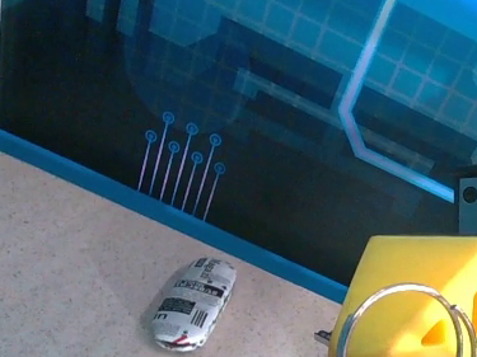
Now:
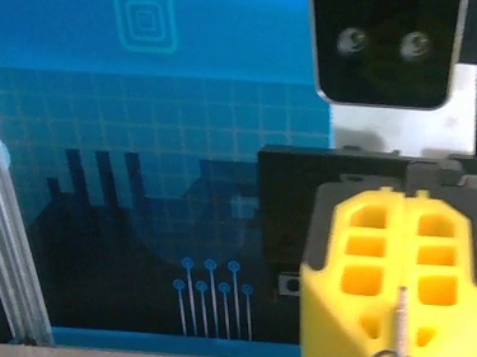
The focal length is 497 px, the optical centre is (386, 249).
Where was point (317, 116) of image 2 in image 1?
[358, 21]
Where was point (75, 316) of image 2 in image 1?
[25, 126]
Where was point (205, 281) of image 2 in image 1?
[179, 143]
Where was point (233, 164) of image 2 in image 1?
[255, 34]
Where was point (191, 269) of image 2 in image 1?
[169, 126]
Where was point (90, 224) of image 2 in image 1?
[78, 35]
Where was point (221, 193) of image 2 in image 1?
[231, 60]
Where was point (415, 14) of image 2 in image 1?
moved
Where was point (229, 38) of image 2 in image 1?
out of view
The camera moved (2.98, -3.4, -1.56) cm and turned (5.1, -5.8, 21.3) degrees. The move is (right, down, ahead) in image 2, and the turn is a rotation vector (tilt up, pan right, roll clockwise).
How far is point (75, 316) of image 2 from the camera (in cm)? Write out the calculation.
Match in image 1: (25, 126)
Lens distortion: too large to triangulate
Depth by eye ≈ 81.8 cm
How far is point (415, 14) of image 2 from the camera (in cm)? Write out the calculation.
Match in image 1: it moved, so can't triangulate
Depth by eye ≈ 13.3 cm
